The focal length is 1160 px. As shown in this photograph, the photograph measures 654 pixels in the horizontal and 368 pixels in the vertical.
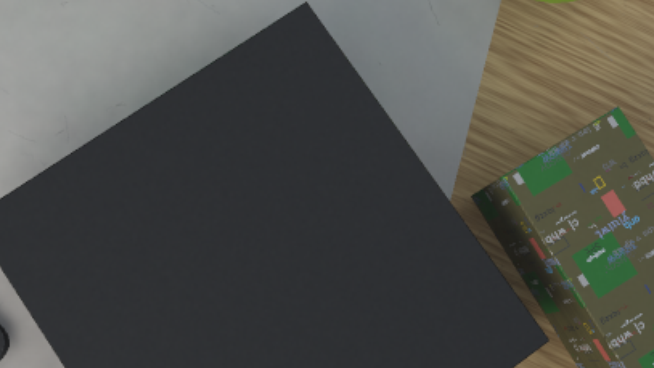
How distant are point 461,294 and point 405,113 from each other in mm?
131

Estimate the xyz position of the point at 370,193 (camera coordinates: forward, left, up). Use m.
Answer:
(0.574, -0.021, -0.005)

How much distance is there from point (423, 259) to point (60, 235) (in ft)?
0.579

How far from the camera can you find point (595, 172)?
0.596 meters

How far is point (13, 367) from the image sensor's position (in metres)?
0.612

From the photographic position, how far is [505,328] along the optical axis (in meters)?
0.571

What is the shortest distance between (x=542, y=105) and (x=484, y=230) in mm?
82

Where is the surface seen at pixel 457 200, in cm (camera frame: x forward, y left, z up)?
(65.6, -7.3, -0.9)

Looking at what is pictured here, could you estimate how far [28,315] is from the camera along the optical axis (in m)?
0.617

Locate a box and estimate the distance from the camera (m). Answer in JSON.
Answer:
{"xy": [259, 282], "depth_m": 0.561}

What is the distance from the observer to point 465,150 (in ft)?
2.170

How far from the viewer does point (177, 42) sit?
65.0 centimetres

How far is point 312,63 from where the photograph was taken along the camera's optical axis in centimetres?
58.1

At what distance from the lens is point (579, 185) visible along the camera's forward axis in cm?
59.4

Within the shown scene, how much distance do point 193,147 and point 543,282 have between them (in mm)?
201
